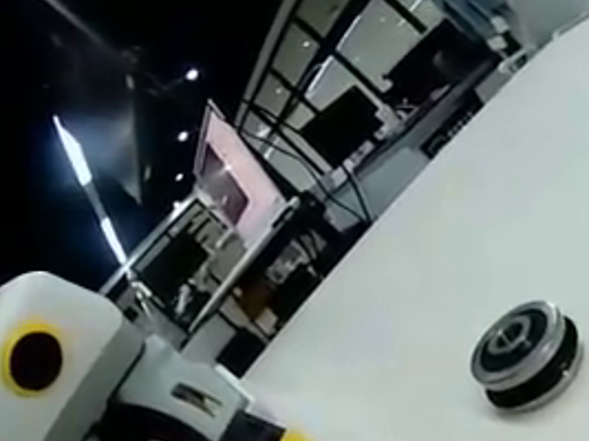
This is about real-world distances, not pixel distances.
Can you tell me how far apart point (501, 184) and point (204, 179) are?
759 mm

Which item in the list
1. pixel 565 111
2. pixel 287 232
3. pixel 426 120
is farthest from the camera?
pixel 426 120

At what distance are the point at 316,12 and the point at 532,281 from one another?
411.4cm

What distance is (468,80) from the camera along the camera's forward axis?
7.061ft

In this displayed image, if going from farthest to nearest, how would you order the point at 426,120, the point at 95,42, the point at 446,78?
the point at 446,78 → the point at 426,120 → the point at 95,42

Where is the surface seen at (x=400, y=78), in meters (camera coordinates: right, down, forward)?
(0.664, -0.973, 2.972)

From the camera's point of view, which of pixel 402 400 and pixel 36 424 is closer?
pixel 36 424

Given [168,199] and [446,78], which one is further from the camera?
[168,199]

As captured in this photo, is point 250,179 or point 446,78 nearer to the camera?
point 250,179

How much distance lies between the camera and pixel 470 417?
16.8 cm

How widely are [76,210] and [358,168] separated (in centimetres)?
289.8

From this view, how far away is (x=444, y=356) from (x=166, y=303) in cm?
373.1

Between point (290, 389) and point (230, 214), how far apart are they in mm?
669

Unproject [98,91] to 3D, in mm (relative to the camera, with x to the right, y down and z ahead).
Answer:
(-349, -251, 777)

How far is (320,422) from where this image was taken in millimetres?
290

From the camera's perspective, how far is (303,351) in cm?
47.6

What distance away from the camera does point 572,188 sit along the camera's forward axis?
0.884ft

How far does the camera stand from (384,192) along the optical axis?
94.20 inches

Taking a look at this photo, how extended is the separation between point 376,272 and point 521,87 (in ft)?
1.624

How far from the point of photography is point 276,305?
370.0 cm

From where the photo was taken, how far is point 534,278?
0.218 metres

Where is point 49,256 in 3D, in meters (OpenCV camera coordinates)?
(-2.442, 0.219, 4.242)

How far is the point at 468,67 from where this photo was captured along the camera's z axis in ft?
7.595
